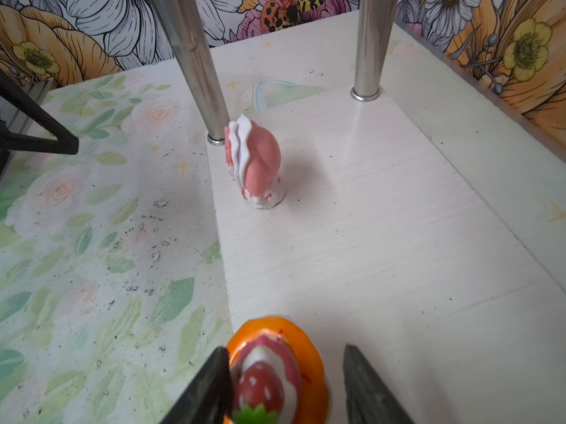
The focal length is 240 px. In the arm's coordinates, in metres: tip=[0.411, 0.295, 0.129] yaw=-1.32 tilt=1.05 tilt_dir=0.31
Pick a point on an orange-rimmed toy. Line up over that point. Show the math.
Orange-rimmed toy: at (275, 366)
Spot straight below the gripper: (282, 360)
Error right in the image: about -0.001 m
Error up in the image: about -0.004 m
Image right, in the arm's axes = (cos(yaw), sin(yaw)) = (cos(-1.32), sin(-1.32)) = (0.248, -0.969)
Image up, in the arm's axes = (-sin(yaw), cos(yaw)) = (0.969, 0.248)
Move = error right * image right + error up * image up = -0.001 * (0.248, -0.969) + (-0.004) * (0.969, 0.248) = (-0.004, 0.000) m
New position = tip + move = (0.411, 0.295) + (-0.004, 0.000) = (0.407, 0.295) m
Distance to move = sqrt((-0.004)^2 + 0.000^2) = 0.004 m
Lined up to begin with (within 0.02 m)? 0.004 < 0.02, so yes
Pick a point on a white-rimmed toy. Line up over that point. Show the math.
White-rimmed toy: at (253, 162)
Spot straight below the gripper: (282, 360)
Error right in the image: about -0.019 m
Error up in the image: about 0.104 m
Image right, in the arm's axes = (cos(yaw), sin(yaw)) = (cos(-1.32), sin(-1.32)) = (0.248, -0.969)
Image up, in the arm's axes = (-sin(yaw), cos(yaw)) = (0.969, 0.248)
Move = error right * image right + error up * image up = -0.019 * (0.248, -0.969) + 0.104 * (0.969, 0.248) = (0.096, 0.044) m
New position = tip + move = (0.411, 0.295) + (0.096, 0.044) = (0.507, 0.339) m
Distance to move = sqrt(0.096^2 + 0.044^2) = 0.106 m
Lined up to begin with (within 0.02 m)? 0.106 >= 0.02, so no
